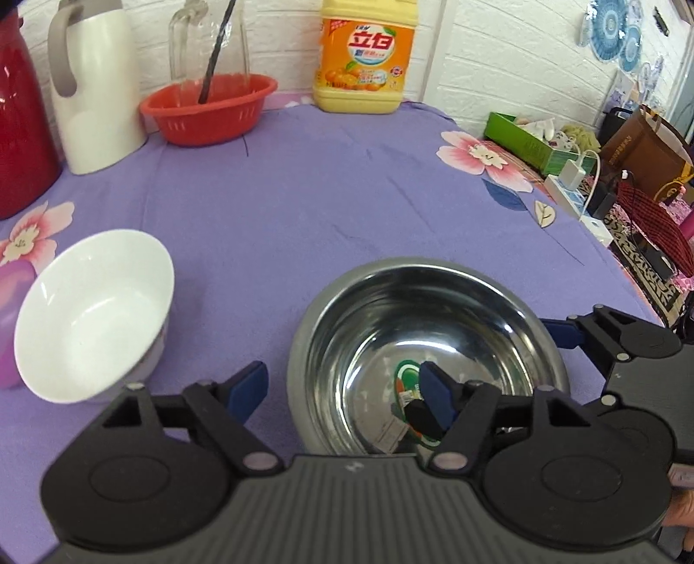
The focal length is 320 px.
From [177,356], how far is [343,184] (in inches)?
8.74

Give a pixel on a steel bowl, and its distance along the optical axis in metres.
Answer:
(434, 304), 0.180 metres

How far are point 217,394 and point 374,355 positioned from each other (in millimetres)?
98

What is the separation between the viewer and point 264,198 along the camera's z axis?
0.914 ft

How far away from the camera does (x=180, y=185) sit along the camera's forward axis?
0.919ft

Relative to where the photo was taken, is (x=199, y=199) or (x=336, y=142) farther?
(x=336, y=142)

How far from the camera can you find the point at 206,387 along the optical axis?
0.307 ft

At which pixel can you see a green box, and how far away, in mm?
(529,139), 619 mm

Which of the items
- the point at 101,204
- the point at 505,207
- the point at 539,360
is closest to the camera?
the point at 539,360

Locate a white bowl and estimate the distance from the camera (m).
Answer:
(96, 313), 0.159 m

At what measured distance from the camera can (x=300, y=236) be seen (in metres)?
0.252

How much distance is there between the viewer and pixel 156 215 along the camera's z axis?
247 mm

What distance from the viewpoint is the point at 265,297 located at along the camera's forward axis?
0.686 ft

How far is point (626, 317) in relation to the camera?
0.158 meters

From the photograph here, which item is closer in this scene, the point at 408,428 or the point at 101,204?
the point at 408,428

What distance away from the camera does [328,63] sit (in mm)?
388

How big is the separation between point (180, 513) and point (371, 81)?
522 millimetres

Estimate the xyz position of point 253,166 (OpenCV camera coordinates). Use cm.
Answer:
(-11.3, -13.1, 31.7)

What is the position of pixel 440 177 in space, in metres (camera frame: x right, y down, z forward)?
(0.094, -0.127, 0.347)

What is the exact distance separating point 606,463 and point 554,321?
15.0 cm
